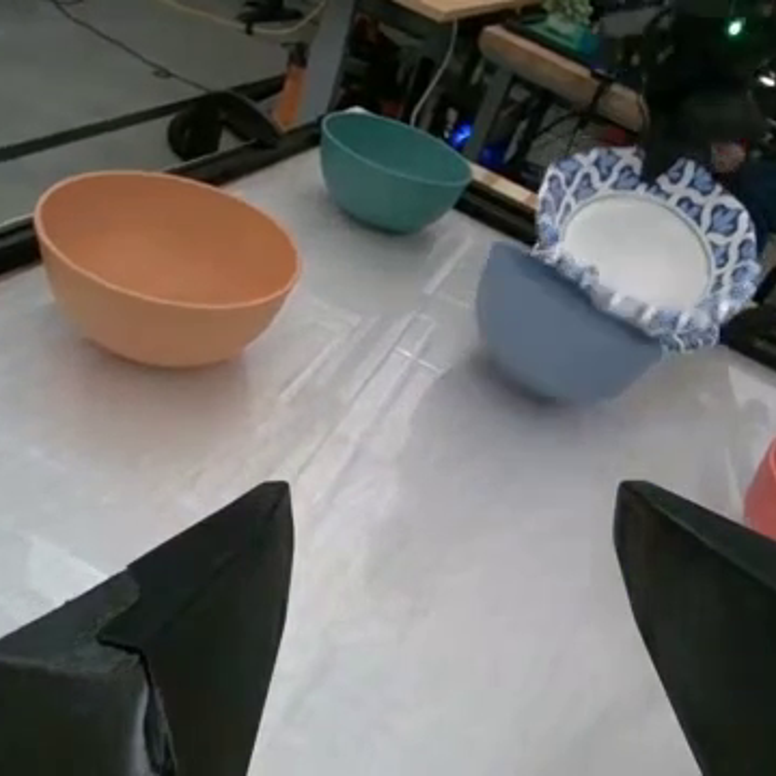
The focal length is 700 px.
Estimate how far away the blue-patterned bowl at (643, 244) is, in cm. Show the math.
Actual size ≈ 18.0 cm
Opposite edges: (544, 176), (751, 296)
Size in the image = √((751 − 544)² + (296 − 176)²) = 239 px
Distance = focal length × actual size ÷ size in the image = 700 × 18.0 ÷ 239 = 52.7 cm
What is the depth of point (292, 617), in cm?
31.7
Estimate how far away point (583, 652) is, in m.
0.360
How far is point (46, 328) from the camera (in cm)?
41.4
